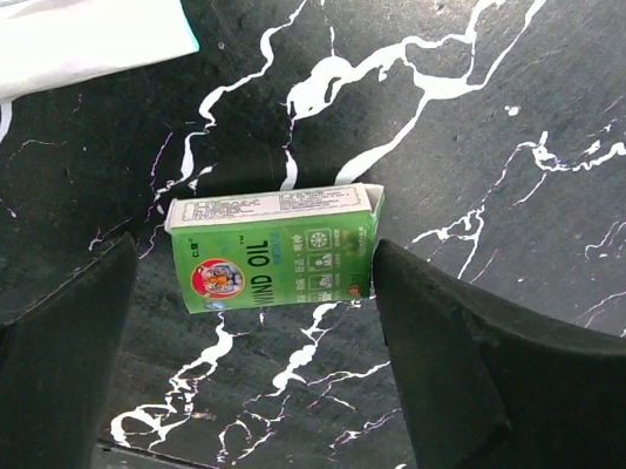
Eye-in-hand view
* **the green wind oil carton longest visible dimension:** 5.7 centimeters
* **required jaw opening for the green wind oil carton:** 3.4 centimeters
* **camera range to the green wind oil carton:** 12.9 centimeters
